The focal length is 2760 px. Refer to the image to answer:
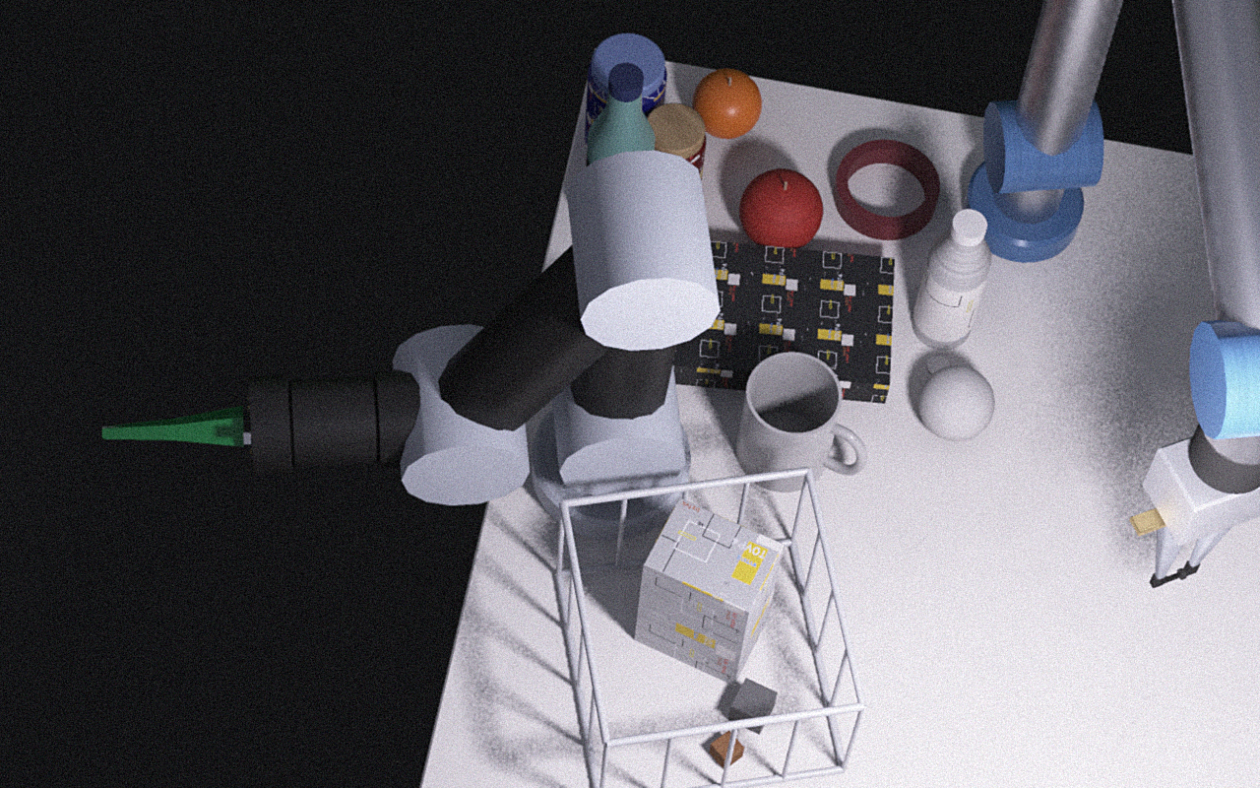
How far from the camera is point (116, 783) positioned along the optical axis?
10.143 ft

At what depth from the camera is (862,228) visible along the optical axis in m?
2.58

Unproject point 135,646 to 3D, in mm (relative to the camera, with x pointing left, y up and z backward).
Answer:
(568, -290, -3174)

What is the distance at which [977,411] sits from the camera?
7.984 feet

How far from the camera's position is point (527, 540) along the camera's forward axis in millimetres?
2414

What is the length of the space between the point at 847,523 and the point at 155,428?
2.001 ft

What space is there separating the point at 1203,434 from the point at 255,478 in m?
1.54

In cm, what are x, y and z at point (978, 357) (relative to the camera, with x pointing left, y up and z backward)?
(-31.9, 3.4, -252.8)

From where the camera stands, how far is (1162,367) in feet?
8.30

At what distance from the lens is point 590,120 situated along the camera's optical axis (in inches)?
101.06

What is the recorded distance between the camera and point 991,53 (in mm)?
3647

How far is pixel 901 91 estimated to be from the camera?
361.0 cm

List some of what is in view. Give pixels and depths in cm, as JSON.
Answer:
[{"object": "ball", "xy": [956, 403], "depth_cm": 242.9}]

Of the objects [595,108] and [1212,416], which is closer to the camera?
[1212,416]

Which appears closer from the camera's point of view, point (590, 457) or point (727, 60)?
point (590, 457)

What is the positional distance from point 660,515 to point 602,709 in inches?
10.43

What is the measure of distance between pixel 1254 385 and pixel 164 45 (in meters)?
2.03

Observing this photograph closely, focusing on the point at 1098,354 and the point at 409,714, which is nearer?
the point at 1098,354
